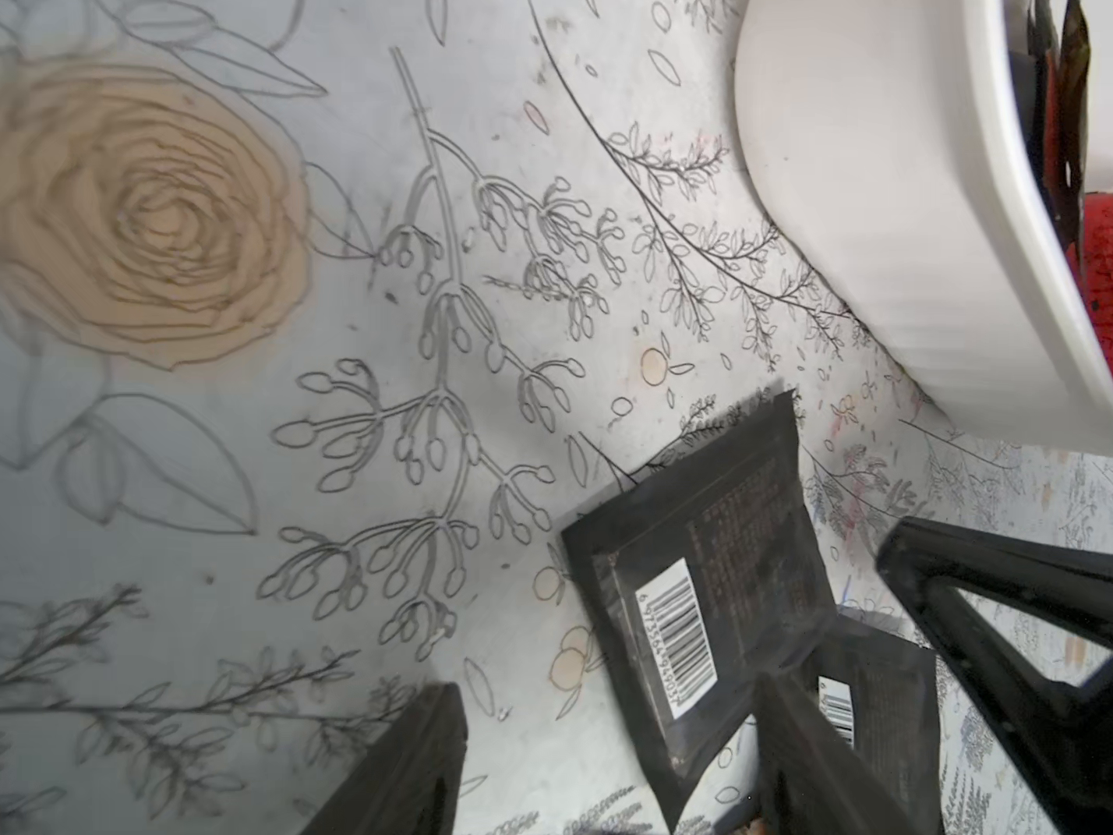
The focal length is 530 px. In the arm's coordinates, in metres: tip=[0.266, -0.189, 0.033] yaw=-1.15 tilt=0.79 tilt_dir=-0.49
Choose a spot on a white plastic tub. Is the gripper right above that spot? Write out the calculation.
White plastic tub: at (884, 151)
Where the gripper would land: (529, 650)
Gap right in the picture ≈ 0.062 m
Gap up in the picture ≈ 0.102 m
Picture right, in the arm's axes = (cos(yaw), sin(yaw)) = (cos(-1.15), sin(-1.15)) = (0.408, -0.913)
Picture up, in the arm's axes = (-sin(yaw), cos(yaw)) = (0.913, 0.408)
Move = gap right · picture right + gap up · picture up = 0.062 · (0.408, -0.913) + 0.102 · (0.913, 0.408) = (0.118, -0.015) m
Goal = tip + move = (0.266, -0.189) + (0.118, -0.015) = (0.384, -0.204) m
Length of the move = √(0.118² + (-0.015)²) = 0.119 m
Lined up (within 0.02 m)? 0.119 ≥ 0.02, so no
